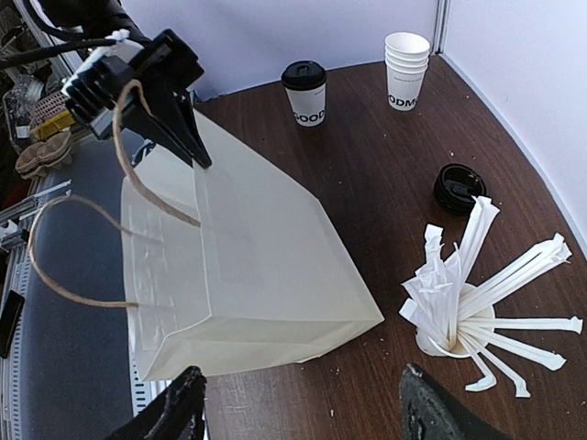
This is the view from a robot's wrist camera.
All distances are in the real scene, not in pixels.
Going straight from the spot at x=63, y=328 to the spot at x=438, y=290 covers 64 centimeters.
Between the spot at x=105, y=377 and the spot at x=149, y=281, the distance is 31 centimeters.
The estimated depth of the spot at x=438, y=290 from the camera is 22 centimeters.
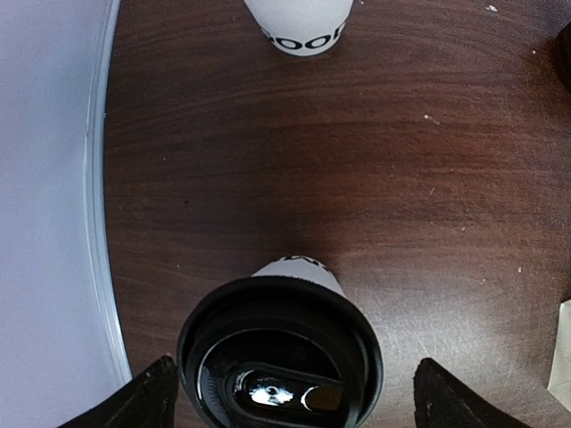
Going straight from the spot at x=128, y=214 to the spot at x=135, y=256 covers 4 centimeters.
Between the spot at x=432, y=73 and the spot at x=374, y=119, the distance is 6 centimeters.
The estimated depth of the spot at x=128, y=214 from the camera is 24 centimeters.
